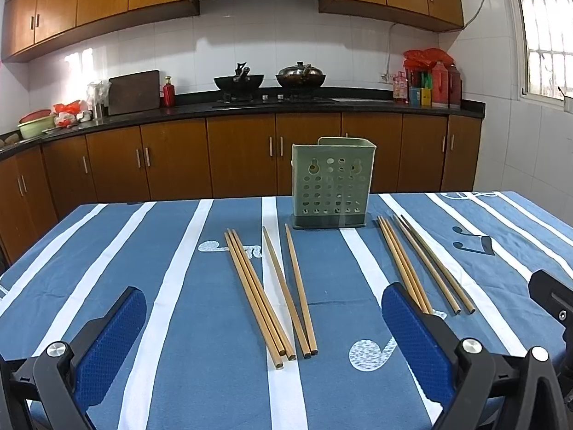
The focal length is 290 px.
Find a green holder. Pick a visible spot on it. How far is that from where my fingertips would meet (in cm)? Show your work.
Where the fingertips would meet: at (263, 280), depth ≈ 13.1 cm
Green holder: at (332, 183), depth ≈ 44.7 cm
Forward = object depth - fingertip depth = 44.7 - 13.1 = 31.6 cm
Right of the fingertips ≈ 11.0 cm
Down from the fingertips ≈ -7.2 cm
Distance = √(forward² + right² + down²) = √(31.6² + 11.0² + (-7.2)²) = 34.2 cm
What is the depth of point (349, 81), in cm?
197.6
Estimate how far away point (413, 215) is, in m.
0.513
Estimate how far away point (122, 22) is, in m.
1.512
